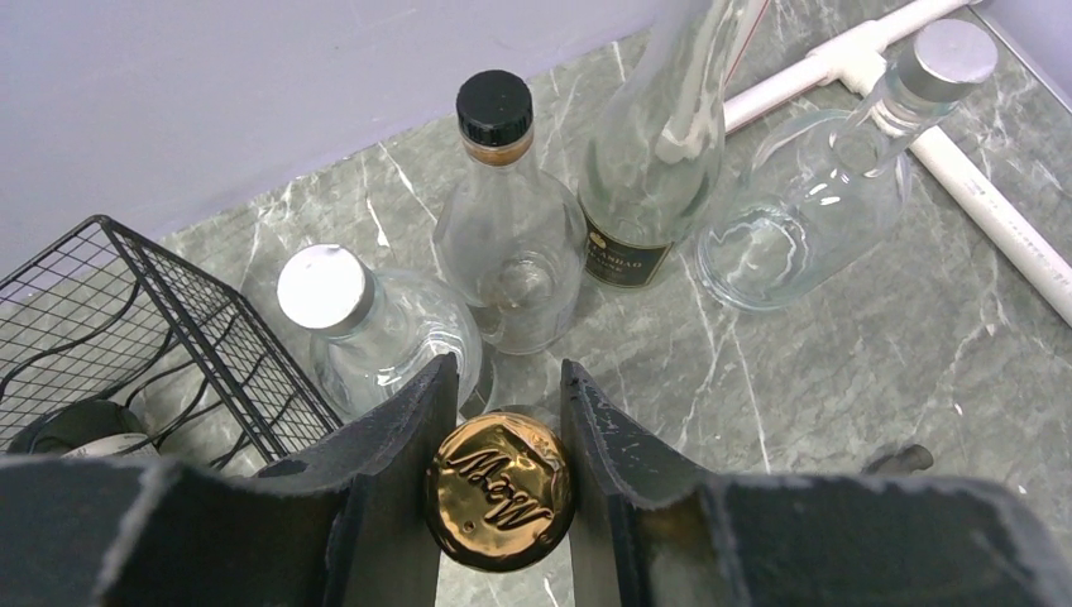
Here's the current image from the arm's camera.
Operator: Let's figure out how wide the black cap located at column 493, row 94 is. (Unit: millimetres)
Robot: 27 mm
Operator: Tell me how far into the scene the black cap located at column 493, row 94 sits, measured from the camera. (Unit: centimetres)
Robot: 20 cm
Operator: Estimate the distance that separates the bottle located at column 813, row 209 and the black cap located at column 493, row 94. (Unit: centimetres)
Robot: 22 cm
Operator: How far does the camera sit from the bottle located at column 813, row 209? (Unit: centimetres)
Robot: 32 cm
